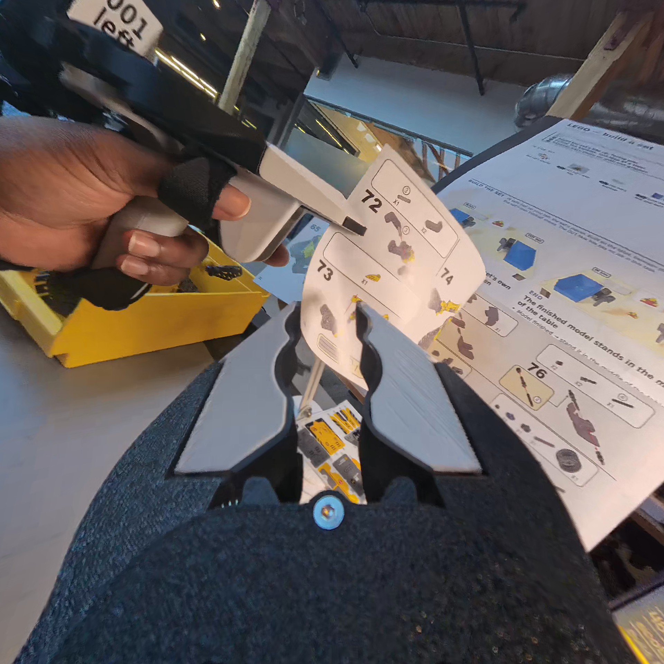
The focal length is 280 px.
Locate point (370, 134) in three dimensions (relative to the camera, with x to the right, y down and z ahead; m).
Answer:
(0.662, -3.430, 4.826)

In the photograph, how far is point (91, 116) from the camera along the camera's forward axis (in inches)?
5.65

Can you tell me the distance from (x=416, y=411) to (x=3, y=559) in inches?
10.71

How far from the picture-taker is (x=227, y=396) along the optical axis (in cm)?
8.1

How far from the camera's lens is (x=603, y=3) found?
2279 mm

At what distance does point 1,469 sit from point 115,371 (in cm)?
12.8

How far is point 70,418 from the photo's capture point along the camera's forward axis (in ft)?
0.836

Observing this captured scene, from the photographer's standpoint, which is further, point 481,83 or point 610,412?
point 481,83

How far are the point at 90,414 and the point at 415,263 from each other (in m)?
0.324

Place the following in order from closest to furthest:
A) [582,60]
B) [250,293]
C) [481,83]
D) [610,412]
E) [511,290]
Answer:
[610,412], [511,290], [250,293], [582,60], [481,83]

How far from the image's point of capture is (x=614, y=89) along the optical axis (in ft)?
7.012

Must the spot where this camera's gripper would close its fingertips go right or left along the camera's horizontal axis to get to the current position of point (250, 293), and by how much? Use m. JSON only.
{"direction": "left", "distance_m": 0.130}

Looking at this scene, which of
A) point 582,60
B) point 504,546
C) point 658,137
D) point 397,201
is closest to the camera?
point 504,546

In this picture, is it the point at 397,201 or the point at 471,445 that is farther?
the point at 397,201

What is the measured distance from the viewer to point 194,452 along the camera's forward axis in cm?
6.6

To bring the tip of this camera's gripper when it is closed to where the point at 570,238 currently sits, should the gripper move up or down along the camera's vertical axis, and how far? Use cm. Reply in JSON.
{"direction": "up", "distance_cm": 7.0}

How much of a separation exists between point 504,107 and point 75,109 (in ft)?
14.741

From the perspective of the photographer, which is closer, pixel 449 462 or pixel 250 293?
pixel 449 462

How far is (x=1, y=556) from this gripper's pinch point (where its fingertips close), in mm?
256

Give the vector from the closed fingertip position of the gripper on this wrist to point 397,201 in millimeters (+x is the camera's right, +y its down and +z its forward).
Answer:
(39, -64, 14)

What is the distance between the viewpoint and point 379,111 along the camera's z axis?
166.28 inches

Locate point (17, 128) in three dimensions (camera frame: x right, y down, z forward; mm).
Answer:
(-129, -83, 114)

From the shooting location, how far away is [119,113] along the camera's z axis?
4.85 inches

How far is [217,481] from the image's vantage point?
0.060 m

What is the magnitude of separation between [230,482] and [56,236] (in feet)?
0.538

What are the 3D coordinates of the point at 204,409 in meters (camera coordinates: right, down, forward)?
(-0.035, 0.021, 0.076)

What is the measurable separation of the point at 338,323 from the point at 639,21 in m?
3.050
